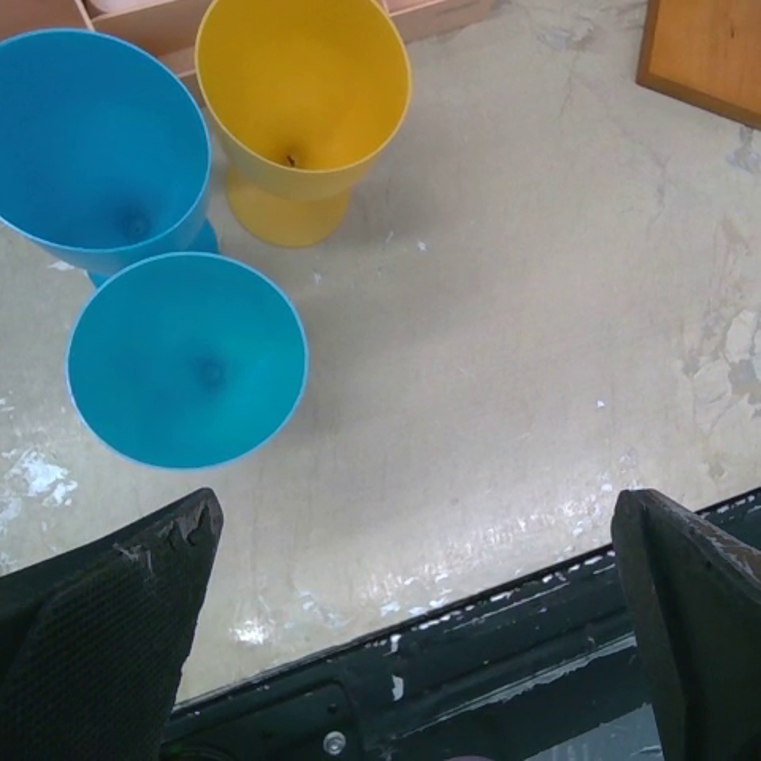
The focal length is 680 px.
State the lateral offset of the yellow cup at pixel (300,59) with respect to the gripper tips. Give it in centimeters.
7.0 centimeters to the left
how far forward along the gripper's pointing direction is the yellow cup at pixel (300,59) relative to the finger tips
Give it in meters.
0.247 meters
